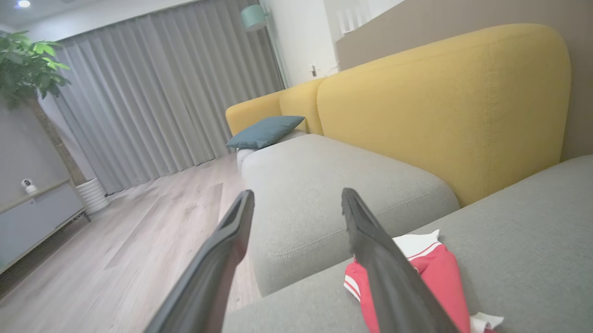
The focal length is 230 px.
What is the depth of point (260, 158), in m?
1.257
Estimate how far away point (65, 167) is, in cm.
243.0
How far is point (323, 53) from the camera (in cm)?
183.3
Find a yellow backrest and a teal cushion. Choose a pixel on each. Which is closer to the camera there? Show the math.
Yellow backrest: pixel (440, 106), depth ~ 59.3 cm
Teal cushion: pixel (266, 131), depth ~ 159.3 cm
Comparison: 59.3 < 159.3
Answer: yellow backrest
